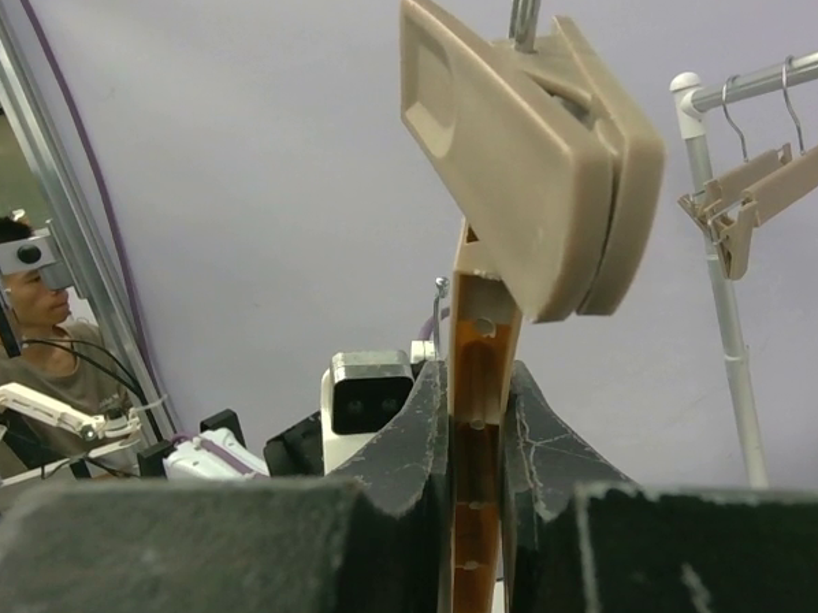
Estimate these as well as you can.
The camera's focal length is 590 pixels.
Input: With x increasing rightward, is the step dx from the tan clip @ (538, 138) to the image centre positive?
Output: No
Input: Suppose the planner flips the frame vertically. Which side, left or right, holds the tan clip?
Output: Right
